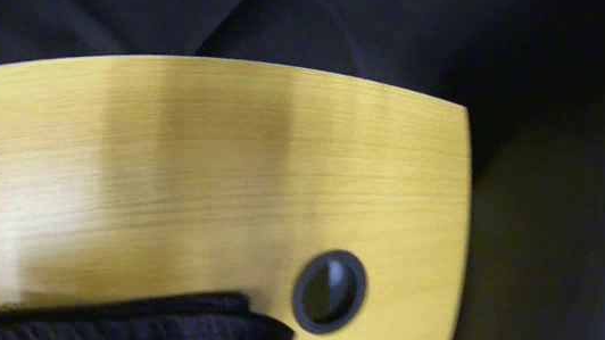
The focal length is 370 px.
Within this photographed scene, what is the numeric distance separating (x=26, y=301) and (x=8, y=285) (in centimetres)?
1.3

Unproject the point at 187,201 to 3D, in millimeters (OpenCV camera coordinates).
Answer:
(-54, 16, 164)

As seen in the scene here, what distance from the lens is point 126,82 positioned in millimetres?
151

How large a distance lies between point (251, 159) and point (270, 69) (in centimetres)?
5.6

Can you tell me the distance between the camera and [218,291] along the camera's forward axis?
16.9cm

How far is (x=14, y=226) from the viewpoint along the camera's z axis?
0.122 meters

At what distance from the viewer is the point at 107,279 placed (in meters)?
0.142

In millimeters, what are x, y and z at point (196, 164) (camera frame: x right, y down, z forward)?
(-49, -4, 166)

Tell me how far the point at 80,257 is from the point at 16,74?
0.343 ft

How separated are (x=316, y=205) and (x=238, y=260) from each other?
56 millimetres

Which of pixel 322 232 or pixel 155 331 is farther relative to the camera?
pixel 322 232

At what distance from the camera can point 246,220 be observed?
17.9 centimetres

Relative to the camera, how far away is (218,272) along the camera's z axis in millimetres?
170

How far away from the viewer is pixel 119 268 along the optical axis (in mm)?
145

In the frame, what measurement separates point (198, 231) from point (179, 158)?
0.041m

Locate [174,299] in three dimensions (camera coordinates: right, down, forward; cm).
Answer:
(-6.1, 6.9, 15.6)

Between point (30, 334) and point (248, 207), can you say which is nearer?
point (30, 334)

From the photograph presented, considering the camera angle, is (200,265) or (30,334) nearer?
(30,334)

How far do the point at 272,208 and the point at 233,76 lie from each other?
7.9 cm

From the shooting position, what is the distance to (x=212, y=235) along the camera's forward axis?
16.9 cm

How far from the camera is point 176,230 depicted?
6.31 inches
